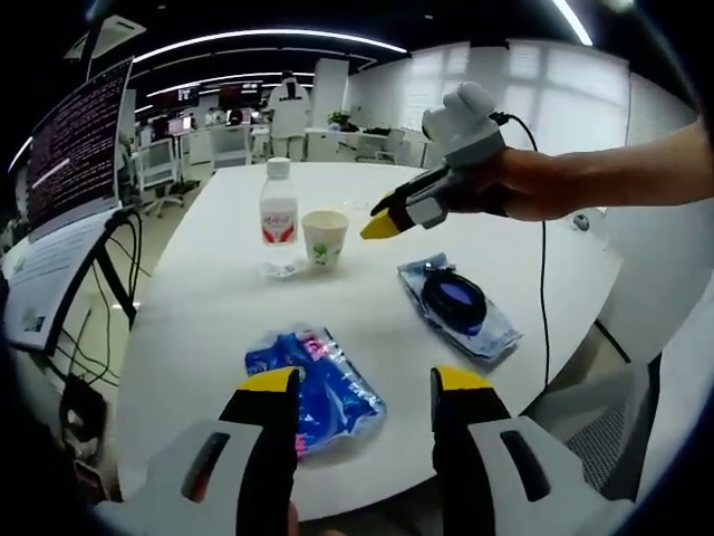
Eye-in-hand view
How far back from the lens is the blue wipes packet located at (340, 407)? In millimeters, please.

roughly 190 millimeters

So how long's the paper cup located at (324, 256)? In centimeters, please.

roughly 9.7 centimeters

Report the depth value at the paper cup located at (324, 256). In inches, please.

roughly 14.2 inches

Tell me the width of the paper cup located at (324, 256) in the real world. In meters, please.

roughly 0.059 meters

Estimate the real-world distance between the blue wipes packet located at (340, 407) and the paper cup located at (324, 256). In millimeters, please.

roughly 229 millimeters

